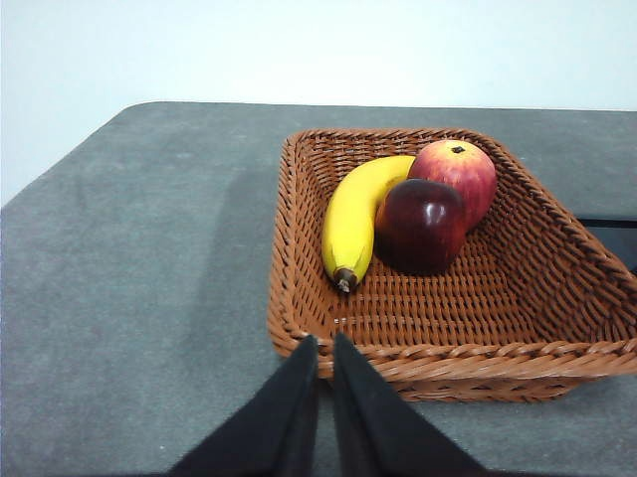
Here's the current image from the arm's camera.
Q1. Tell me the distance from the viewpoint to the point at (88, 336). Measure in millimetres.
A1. I'd estimate 284 millimetres.

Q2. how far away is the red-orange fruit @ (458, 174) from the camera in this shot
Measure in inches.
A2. The red-orange fruit @ (458, 174) sits about 13.2 inches away.

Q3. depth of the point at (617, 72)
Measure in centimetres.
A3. Estimated at 70.3 centimetres.

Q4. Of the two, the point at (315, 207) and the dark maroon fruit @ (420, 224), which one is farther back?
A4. The farther one is the point at (315, 207).

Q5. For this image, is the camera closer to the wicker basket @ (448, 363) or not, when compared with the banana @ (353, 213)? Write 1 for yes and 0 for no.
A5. 1

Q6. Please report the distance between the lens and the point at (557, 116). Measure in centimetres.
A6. 69.7 centimetres or so.

